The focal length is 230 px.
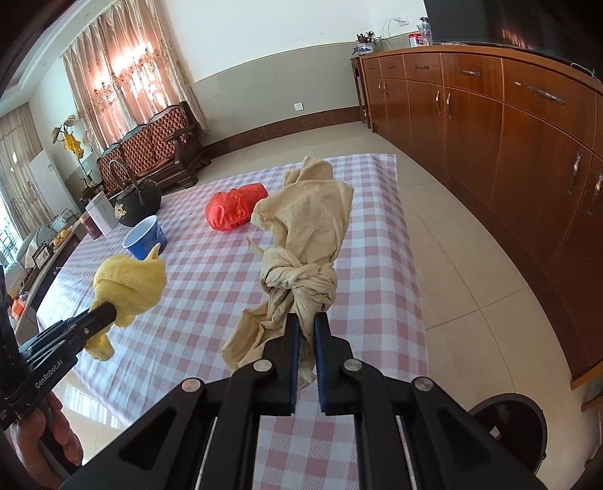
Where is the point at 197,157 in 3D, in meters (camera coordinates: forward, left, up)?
(2.103, 1.134, 1.092)

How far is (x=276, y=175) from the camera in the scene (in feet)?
1.454

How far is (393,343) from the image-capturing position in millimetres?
165

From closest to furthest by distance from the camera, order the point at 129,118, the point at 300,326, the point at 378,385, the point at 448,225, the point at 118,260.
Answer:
1. the point at 378,385
2. the point at 300,326
3. the point at 118,260
4. the point at 448,225
5. the point at 129,118

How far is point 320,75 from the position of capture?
1864 mm

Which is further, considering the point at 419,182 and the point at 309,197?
the point at 419,182

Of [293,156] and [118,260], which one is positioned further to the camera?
[293,156]

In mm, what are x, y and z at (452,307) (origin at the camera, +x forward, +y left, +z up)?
(614, -468, -151)

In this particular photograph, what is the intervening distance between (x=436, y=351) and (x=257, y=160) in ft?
6.656

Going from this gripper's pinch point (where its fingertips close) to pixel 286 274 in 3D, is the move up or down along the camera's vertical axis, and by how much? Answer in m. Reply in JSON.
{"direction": "up", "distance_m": 0.029}

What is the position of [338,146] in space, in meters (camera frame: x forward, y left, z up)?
(1.763, -0.294, 0.953)

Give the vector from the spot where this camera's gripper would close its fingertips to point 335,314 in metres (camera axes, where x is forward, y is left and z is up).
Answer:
(0.068, -0.026, -0.011)

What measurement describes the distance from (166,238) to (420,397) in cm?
44.0

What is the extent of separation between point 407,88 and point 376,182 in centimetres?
121.8

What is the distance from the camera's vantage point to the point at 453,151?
2.775 feet

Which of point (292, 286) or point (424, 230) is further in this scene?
point (424, 230)

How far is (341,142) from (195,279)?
76.13 inches

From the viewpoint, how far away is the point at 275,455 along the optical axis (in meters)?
0.121

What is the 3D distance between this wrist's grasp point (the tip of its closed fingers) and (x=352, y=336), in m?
0.067

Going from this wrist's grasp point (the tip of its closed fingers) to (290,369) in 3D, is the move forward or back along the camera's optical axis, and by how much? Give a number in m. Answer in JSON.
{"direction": "back", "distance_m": 0.052}

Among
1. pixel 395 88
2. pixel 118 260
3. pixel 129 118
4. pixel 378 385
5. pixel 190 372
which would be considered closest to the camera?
pixel 378 385

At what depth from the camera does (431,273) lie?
2.370ft

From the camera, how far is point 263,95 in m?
1.991

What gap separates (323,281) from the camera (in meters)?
0.115

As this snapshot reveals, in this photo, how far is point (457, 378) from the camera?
0.462m

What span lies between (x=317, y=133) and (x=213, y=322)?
241.2 cm

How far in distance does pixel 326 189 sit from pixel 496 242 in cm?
99.1
